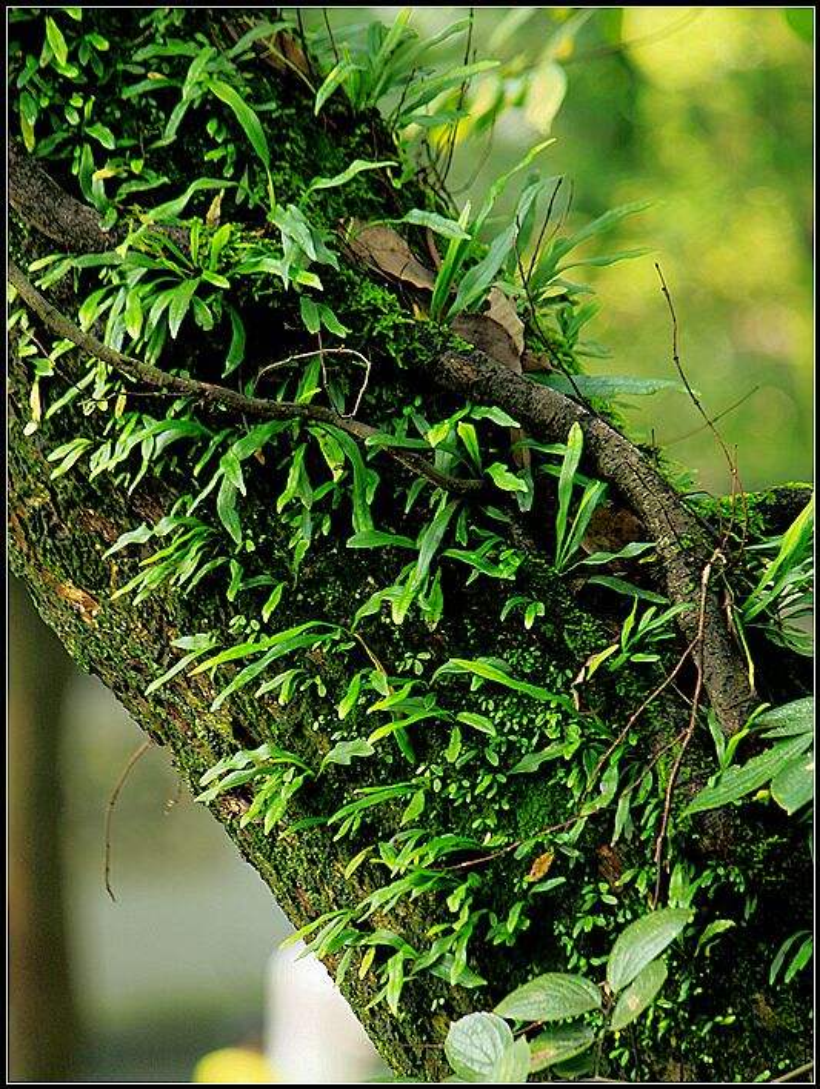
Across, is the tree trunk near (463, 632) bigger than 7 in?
Yes
